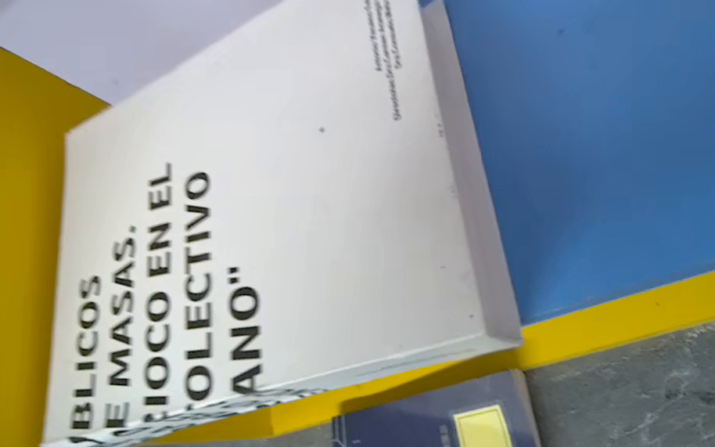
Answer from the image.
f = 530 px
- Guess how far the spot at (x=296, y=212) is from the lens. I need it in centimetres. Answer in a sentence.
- The range from the camera to the spot at (x=296, y=212) is 20.4 centimetres.
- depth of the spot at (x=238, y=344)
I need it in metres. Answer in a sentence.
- From where the picture was taken, the spot at (x=238, y=344) is about 0.205 metres away.
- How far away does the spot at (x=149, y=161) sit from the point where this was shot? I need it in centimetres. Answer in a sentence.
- Along the camera's viewing axis, the spot at (x=149, y=161) is 26.2 centimetres out.
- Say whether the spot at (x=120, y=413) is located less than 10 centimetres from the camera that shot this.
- no
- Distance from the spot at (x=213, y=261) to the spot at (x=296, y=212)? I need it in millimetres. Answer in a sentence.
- In the real scene, the spot at (x=296, y=212) and the spot at (x=213, y=261) are separated by 45 millimetres, point to point.
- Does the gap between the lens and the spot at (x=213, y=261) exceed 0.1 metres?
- yes
